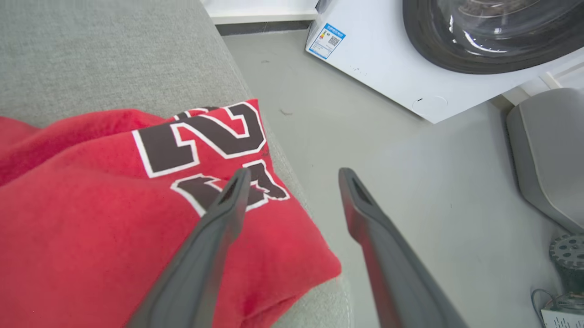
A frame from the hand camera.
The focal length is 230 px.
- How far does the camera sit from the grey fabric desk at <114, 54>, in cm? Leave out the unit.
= 15
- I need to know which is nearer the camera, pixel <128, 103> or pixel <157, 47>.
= pixel <128, 103>
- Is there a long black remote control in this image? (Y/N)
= N
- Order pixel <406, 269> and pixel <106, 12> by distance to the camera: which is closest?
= pixel <406, 269>
